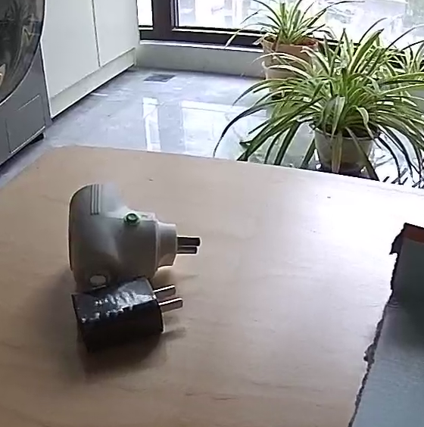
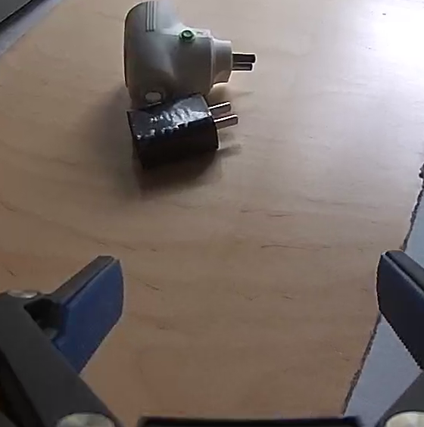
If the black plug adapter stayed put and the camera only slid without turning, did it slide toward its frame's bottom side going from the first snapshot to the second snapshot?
Yes

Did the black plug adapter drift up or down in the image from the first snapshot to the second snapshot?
Up

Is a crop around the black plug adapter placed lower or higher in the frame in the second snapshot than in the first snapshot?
Higher

